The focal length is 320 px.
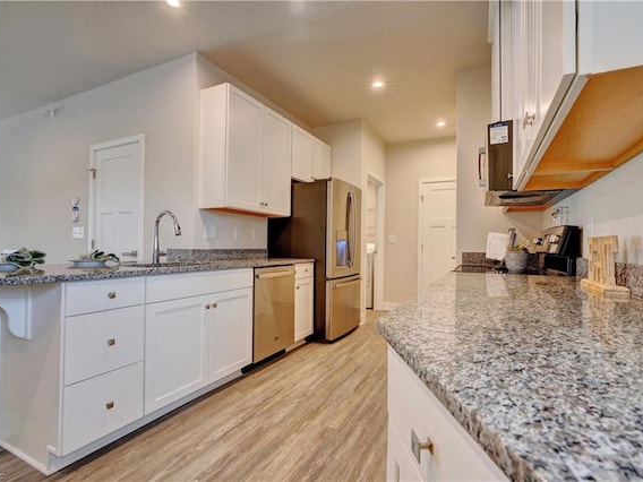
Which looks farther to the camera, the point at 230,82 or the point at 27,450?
the point at 230,82

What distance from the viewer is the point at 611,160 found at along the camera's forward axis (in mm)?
1177

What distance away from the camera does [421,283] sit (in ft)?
15.6

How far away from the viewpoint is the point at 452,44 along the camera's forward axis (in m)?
2.53

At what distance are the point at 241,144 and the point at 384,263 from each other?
9.95 ft

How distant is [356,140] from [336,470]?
11.7 ft

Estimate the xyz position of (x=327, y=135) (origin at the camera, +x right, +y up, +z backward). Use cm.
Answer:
(9, 143, -435)

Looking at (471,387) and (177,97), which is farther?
(177,97)

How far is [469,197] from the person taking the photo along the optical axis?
2767 millimetres

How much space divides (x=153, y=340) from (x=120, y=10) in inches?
87.3

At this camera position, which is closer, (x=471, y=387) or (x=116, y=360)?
(x=471, y=387)

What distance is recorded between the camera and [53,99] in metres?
3.59

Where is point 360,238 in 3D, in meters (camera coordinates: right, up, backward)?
(0.49, 0.04, -4.04)

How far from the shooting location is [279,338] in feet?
9.25

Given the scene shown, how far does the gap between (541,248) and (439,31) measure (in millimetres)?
1738

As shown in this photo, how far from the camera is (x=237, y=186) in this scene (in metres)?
2.71

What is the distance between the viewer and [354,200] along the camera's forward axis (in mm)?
3775

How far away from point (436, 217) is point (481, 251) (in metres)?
2.08

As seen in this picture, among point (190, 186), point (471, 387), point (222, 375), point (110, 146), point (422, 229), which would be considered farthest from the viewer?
point (422, 229)

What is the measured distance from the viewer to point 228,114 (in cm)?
262

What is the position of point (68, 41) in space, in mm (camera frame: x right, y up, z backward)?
(-2003, 1584, -2588)

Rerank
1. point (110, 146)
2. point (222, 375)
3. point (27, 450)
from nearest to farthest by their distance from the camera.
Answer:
1. point (27, 450)
2. point (222, 375)
3. point (110, 146)

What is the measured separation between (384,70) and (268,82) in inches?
44.7
